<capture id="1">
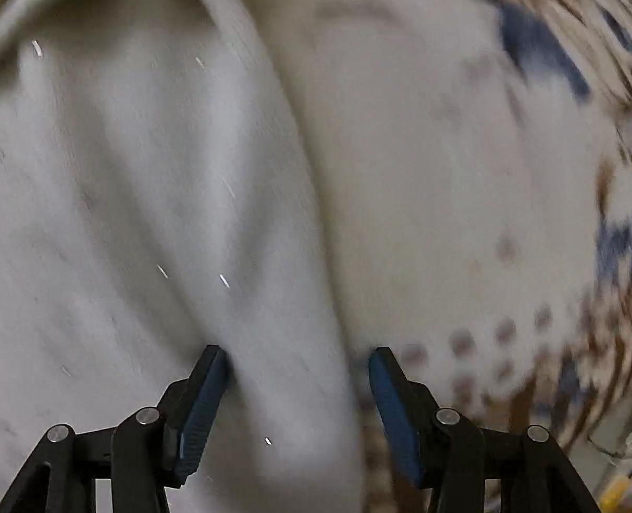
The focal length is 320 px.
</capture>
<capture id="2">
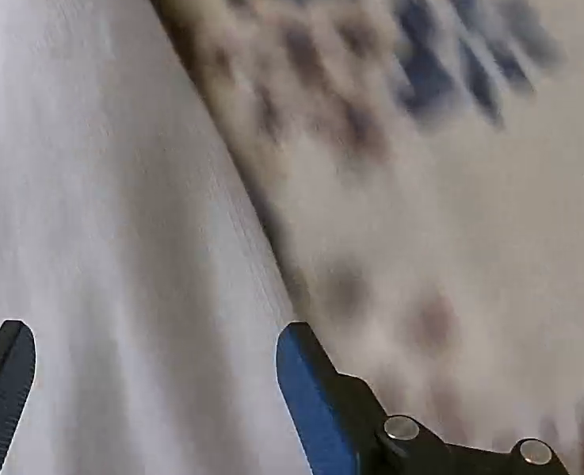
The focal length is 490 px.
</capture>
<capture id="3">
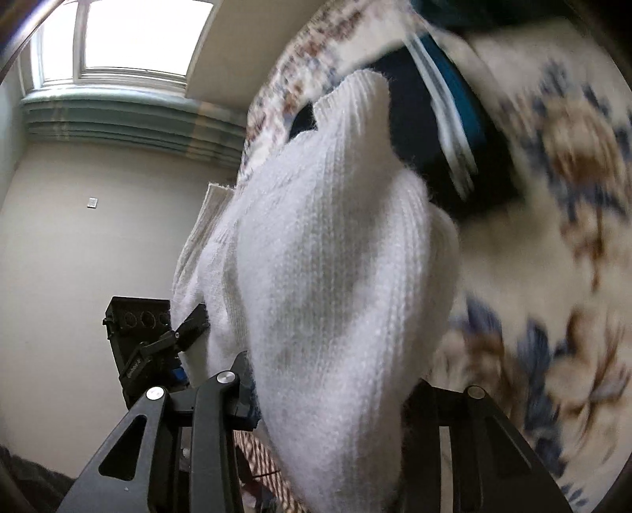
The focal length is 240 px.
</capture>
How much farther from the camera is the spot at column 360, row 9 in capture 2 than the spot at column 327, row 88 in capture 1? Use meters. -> 0.072 meters
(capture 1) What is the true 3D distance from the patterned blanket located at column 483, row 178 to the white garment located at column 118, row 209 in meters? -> Approximately 0.137 meters
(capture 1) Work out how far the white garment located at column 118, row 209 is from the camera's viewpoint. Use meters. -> Approximately 0.099 meters
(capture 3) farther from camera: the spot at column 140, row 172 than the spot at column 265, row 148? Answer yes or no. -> Yes
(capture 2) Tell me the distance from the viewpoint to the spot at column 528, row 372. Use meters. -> Approximately 0.178 meters
